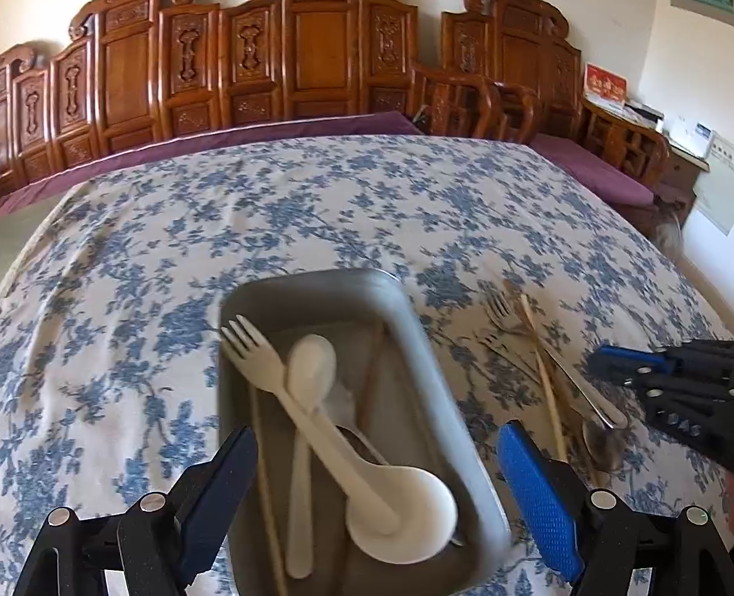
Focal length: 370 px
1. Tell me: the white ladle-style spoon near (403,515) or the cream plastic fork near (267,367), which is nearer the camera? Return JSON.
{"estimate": "white ladle-style spoon"}
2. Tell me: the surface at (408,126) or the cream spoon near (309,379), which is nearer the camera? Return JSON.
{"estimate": "cream spoon near (309,379)"}
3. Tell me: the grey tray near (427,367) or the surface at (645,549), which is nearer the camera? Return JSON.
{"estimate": "surface at (645,549)"}
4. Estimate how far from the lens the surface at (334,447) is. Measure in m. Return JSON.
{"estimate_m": 0.186}
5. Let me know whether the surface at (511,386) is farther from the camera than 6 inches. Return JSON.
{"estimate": true}
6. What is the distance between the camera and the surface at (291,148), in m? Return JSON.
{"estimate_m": 0.598}
